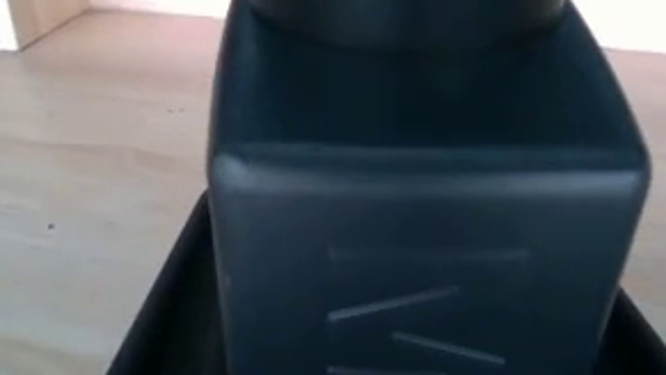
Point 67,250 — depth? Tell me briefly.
The depth of point 67,250 is 13.9 in.
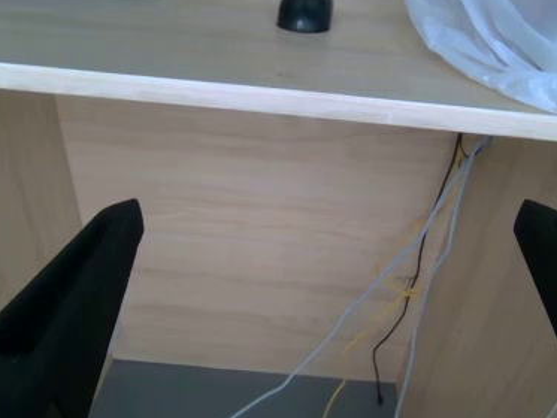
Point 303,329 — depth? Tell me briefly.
The depth of point 303,329 is 42.8 in.
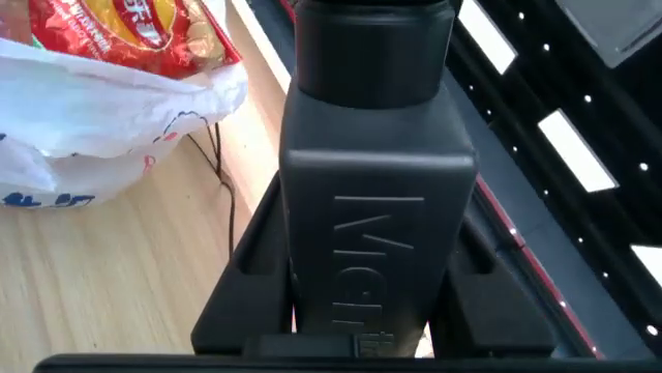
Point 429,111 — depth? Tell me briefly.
The depth of point 429,111 is 2.7 in.
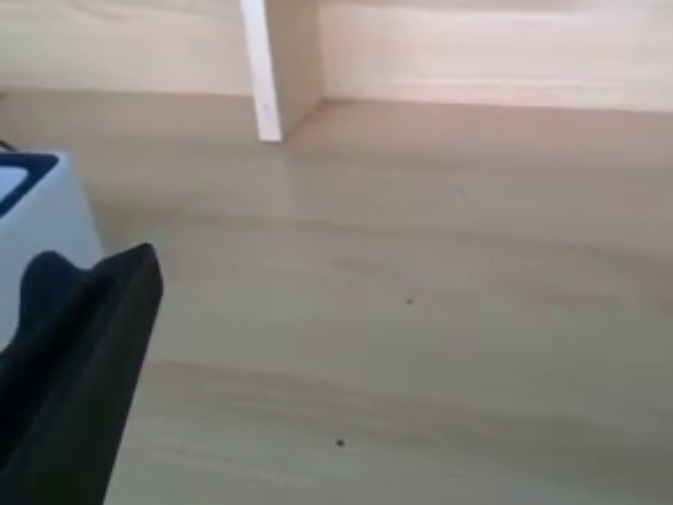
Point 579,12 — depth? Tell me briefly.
The depth of point 579,12 is 20.4 in.
